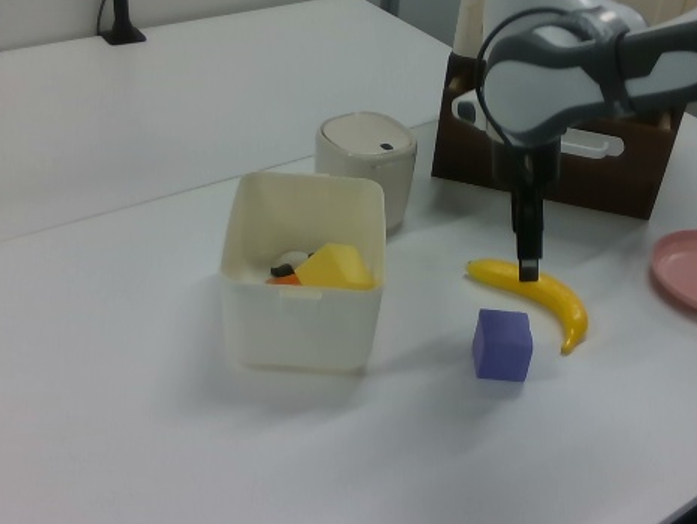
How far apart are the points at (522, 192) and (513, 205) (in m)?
0.031
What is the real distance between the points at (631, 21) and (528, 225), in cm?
23.9
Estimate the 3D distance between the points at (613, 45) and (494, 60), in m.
0.121
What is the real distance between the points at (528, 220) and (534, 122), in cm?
18.8
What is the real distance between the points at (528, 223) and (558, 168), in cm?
7.4
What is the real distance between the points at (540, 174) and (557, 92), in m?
0.210
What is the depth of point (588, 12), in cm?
85.1
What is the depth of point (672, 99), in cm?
71.9
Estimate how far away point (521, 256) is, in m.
0.988
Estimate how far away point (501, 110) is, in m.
0.820
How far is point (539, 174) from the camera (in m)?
0.978
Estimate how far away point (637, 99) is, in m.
0.737
